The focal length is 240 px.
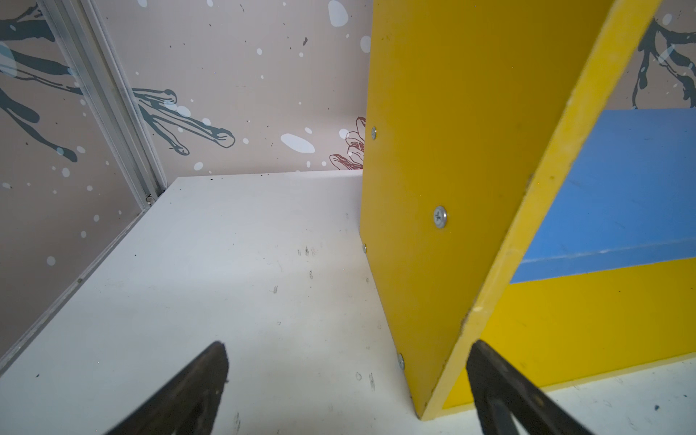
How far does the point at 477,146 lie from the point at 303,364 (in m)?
0.195

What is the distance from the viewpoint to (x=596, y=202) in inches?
4.83

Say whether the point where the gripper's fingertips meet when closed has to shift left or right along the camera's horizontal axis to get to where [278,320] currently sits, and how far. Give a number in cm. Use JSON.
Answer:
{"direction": "left", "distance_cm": 6.3}

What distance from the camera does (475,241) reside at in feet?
0.323

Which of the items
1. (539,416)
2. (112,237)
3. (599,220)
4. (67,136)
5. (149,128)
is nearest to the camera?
(539,416)

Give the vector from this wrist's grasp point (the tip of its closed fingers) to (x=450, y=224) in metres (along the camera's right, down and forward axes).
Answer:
(0.050, -0.045, 0.022)

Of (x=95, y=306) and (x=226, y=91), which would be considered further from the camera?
(x=226, y=91)

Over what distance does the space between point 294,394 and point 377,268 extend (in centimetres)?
12.2

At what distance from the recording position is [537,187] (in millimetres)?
73

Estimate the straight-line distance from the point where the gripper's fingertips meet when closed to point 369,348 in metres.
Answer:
0.132

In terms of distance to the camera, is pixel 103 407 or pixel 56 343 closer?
pixel 103 407

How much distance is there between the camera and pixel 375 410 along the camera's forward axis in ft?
0.579

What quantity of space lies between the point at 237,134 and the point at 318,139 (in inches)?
5.70

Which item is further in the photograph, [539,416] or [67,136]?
[67,136]

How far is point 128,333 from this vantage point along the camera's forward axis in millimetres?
217

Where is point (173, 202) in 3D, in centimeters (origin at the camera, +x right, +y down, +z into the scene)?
(-27.3, -1.4, 38.5)

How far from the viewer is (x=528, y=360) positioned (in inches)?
7.67

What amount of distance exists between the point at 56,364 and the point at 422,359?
0.287 meters

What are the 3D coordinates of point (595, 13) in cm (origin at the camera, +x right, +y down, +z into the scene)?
(5.5, -4.1, 5.4)

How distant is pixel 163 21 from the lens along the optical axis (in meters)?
0.352

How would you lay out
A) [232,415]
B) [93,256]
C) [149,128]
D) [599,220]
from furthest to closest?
[149,128]
[93,256]
[232,415]
[599,220]

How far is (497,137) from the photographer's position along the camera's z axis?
0.084 metres

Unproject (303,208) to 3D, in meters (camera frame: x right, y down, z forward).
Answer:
(-0.066, -0.006, 0.379)

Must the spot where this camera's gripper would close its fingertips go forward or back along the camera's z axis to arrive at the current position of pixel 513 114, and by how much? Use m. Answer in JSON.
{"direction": "back", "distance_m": 0.017}

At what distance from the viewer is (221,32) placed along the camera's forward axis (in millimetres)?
369

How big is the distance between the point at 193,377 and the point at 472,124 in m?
0.127
